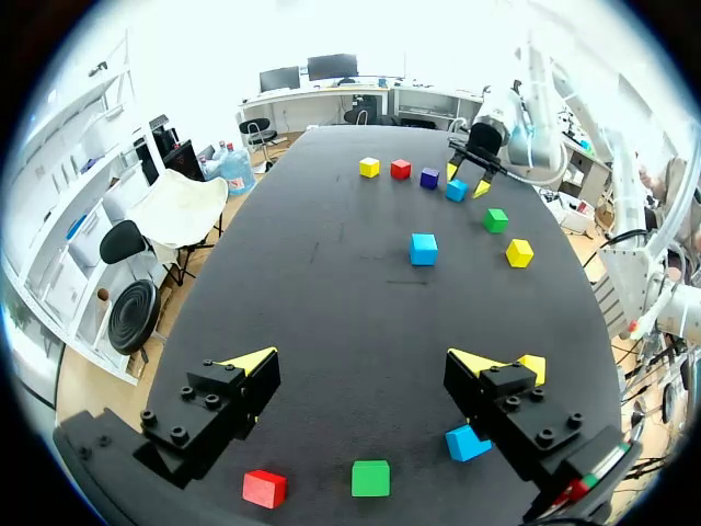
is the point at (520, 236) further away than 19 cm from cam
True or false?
true
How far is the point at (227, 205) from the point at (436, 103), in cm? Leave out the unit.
261.4
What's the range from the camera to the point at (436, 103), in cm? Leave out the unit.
220.7
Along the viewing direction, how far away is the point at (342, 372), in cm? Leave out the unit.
21.6
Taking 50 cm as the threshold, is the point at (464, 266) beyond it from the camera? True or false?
false
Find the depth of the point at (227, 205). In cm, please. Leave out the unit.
172.4
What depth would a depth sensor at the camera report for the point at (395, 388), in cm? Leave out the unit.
20.3
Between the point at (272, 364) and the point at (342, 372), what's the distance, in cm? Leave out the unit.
13.7
